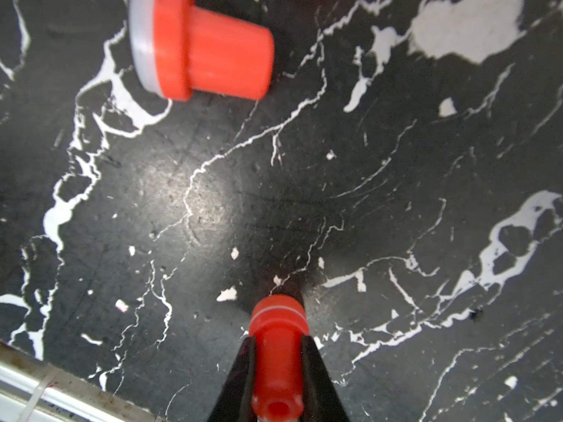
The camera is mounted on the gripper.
Which is the far one, the spot at pixel (103,309) or the held red stamp at pixel (277,351)?
(A) the held red stamp at pixel (277,351) (B) the spot at pixel (103,309)
(B) the spot at pixel (103,309)
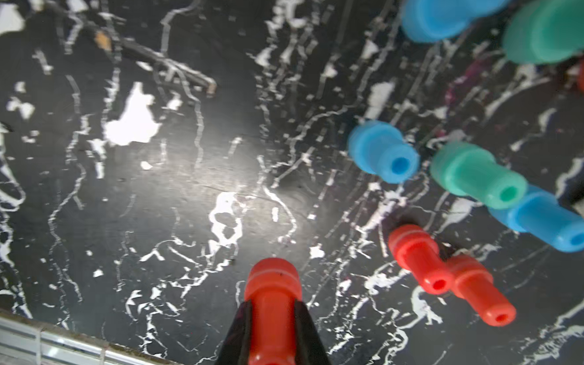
Which is the far one, the red stamp at pixel (272,281) or the spot at pixel (17,120)?
(A) the red stamp at pixel (272,281) (B) the spot at pixel (17,120)
(B) the spot at pixel (17,120)
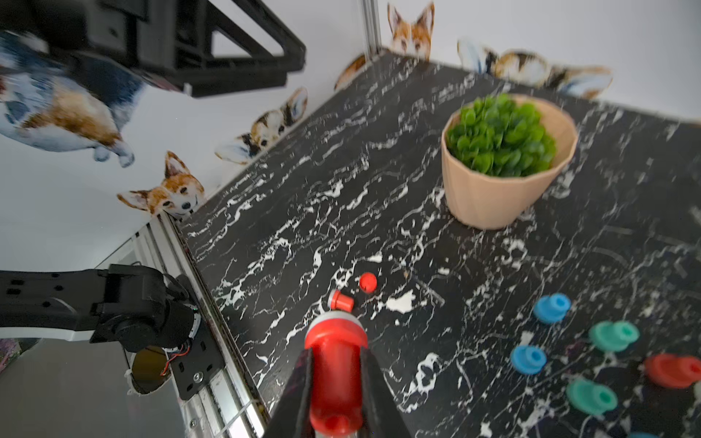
Which is the far one, the red stamp at pixel (335,373) or the spot at pixel (526,107)?
(A) the spot at pixel (526,107) (B) the red stamp at pixel (335,373)
(A) the spot at pixel (526,107)
